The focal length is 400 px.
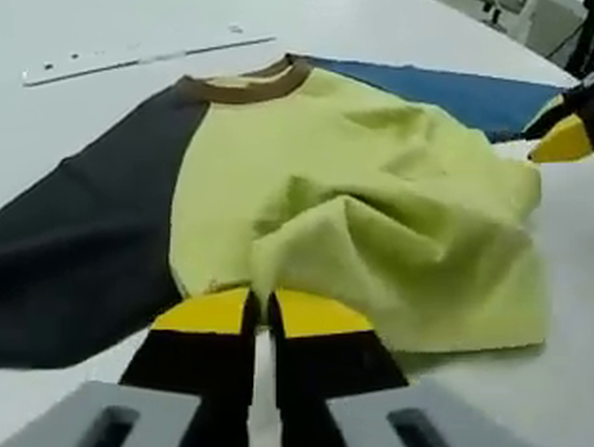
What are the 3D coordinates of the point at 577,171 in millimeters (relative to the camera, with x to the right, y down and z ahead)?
(295, -32, 342)

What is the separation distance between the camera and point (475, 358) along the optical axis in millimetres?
203

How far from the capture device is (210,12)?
48.0 centimetres

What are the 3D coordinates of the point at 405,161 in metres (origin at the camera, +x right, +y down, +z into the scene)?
(0.083, -0.044, 0.294)

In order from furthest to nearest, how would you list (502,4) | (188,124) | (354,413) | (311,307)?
(502,4) → (188,124) → (311,307) → (354,413)

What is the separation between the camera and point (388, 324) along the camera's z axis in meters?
0.172

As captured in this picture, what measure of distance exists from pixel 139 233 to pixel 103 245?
2.3 cm

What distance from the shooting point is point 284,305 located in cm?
11.1

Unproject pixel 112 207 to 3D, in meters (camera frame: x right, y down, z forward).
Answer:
(-0.115, -0.006, 0.233)

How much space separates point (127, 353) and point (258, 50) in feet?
1.160

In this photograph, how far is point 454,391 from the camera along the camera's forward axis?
0.190 metres

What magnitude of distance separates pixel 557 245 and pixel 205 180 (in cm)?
27.2

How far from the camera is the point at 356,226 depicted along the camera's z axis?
0.157 meters

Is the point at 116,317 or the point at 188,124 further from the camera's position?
the point at 188,124

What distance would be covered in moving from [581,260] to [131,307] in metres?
0.316

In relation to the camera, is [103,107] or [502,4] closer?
[103,107]

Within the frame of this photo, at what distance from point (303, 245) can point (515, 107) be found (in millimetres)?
398

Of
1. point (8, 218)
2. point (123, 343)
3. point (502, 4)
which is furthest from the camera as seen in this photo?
point (502, 4)

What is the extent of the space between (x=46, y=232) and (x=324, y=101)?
255 millimetres

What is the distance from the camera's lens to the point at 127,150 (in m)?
0.271

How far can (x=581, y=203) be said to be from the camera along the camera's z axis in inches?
12.08

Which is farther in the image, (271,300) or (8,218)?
(8,218)

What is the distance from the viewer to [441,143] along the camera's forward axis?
318mm
